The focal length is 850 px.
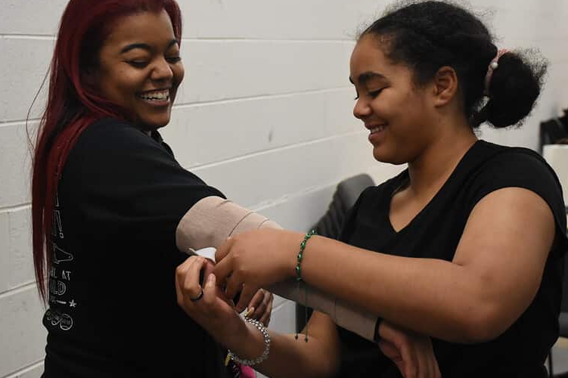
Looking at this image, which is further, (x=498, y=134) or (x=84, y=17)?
(x=498, y=134)

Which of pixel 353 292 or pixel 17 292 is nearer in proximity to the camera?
pixel 353 292

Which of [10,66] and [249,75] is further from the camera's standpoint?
[249,75]

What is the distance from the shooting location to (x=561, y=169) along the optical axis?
400 centimetres

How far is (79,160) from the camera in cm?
114

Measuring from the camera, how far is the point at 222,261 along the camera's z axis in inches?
41.8

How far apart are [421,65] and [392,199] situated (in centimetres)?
23

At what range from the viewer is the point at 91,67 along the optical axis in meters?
1.25

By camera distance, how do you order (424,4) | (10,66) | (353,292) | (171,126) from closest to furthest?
(353,292)
(424,4)
(10,66)
(171,126)

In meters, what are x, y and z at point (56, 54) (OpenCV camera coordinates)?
(-0.33, -0.20, 1.24)

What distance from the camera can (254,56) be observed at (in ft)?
10.1

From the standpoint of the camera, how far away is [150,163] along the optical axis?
109 cm

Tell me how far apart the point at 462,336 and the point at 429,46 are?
44 cm

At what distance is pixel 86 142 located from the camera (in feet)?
3.76

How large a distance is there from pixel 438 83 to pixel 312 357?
47 cm

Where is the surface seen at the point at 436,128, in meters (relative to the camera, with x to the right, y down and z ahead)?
(0.23, -0.09, 1.27)

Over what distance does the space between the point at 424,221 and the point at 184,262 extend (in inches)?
14.2

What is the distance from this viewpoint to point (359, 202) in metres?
1.44

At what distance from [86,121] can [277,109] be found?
210cm

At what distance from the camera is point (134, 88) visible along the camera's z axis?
126 centimetres

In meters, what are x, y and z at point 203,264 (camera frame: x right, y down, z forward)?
(-0.10, 0.10, 1.07)

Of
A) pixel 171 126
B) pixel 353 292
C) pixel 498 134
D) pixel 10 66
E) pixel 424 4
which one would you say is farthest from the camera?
pixel 498 134

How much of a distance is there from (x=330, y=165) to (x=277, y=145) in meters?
0.55
